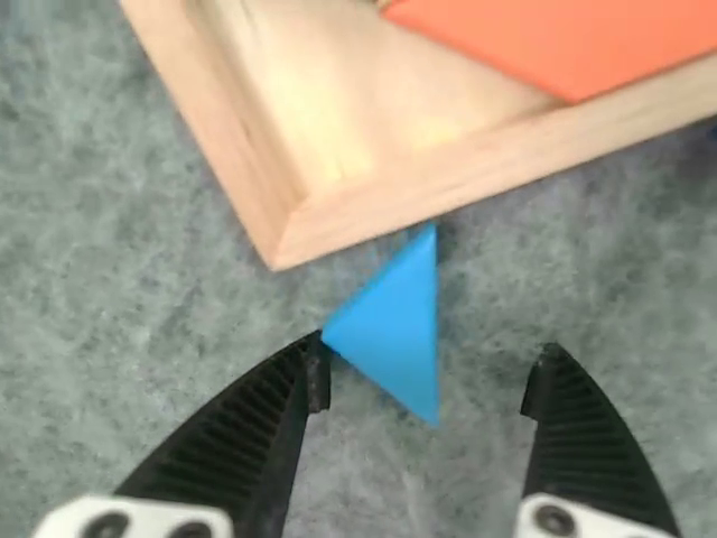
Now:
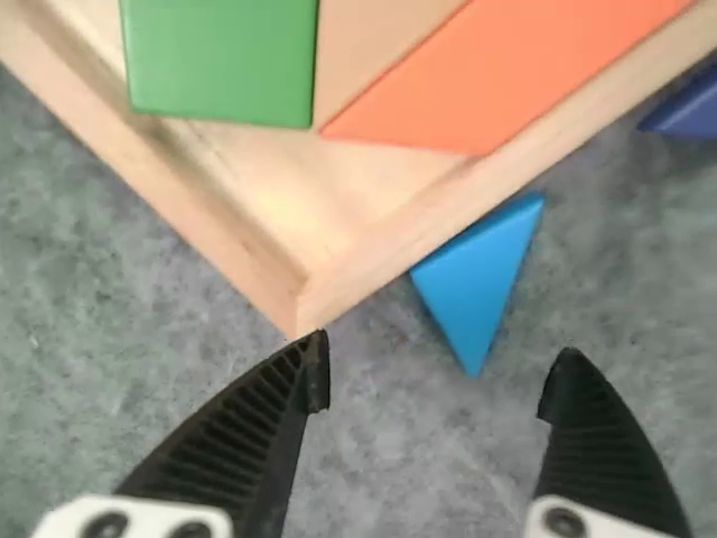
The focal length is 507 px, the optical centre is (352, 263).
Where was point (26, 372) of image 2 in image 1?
out of view
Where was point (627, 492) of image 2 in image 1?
on the gripper
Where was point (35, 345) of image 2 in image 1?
out of view
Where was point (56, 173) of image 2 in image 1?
out of view
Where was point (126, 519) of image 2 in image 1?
on the gripper
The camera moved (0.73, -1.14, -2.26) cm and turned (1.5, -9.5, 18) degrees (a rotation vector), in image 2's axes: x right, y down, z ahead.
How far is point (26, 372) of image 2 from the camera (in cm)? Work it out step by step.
Match in image 1: out of view, so can't triangulate
Depth by eye ≈ 14.8 cm
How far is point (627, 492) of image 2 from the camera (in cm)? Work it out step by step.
Match in image 1: it moves with the camera, so can't triangulate
Depth by eye ≈ 7.8 cm
